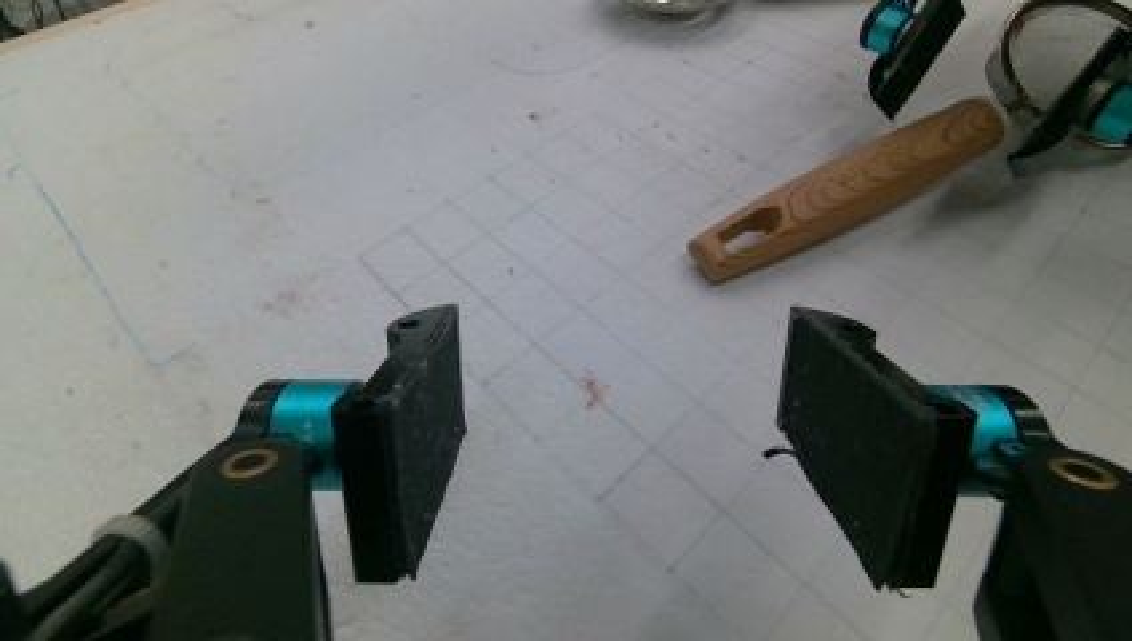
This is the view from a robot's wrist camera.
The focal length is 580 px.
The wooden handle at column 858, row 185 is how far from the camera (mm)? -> 189 mm
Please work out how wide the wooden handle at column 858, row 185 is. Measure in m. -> 0.023 m
